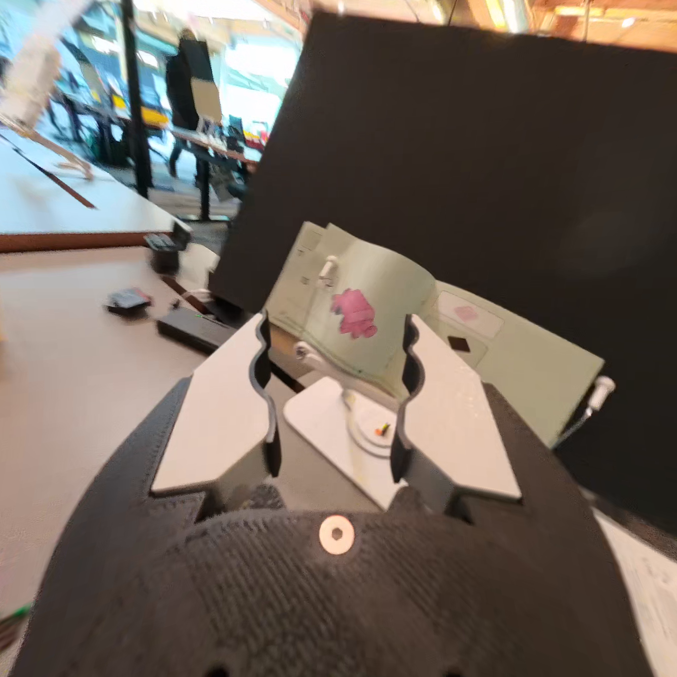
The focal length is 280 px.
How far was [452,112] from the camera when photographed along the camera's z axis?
0.758 feet

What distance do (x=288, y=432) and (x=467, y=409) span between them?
0.308 meters

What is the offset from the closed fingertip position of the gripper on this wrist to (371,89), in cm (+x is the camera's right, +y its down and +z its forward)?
(2.9, -20.7, 10.0)

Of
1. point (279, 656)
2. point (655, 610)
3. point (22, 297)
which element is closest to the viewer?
point (279, 656)

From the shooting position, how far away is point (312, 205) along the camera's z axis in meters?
0.275

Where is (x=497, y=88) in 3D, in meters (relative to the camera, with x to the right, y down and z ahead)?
(0.123, -0.193, 0.220)

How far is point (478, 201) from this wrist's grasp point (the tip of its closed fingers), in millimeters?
164

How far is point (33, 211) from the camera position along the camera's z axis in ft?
1.966

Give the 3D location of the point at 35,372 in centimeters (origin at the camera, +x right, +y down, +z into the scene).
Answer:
(-35.2, 4.0, 32.9)

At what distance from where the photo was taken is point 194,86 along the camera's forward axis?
7.012 ft

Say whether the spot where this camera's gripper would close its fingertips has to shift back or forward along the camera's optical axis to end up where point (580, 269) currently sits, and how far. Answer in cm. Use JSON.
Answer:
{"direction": "forward", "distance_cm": 5.3}

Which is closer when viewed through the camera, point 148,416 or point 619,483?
point 148,416

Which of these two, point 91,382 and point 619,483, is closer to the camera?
point 619,483

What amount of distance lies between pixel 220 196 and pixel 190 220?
453mm

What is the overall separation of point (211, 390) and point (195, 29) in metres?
7.128

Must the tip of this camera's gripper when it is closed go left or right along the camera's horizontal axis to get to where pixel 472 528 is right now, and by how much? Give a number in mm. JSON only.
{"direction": "right", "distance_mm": 24}

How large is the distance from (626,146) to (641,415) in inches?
7.34

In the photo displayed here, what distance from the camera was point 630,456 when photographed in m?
0.202

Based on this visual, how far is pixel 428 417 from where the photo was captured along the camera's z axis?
0.077m

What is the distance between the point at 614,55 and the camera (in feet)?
0.642

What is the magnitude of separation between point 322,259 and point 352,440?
22.9 cm

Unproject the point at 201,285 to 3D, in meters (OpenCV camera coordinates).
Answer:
(-0.284, -0.111, 0.591)

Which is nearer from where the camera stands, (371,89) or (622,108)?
(622,108)

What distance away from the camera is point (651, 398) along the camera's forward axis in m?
0.197

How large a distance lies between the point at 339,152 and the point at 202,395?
0.266 m

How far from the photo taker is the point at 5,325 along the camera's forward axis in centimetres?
37.3

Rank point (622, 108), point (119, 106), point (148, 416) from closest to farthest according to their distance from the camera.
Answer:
1. point (148, 416)
2. point (622, 108)
3. point (119, 106)
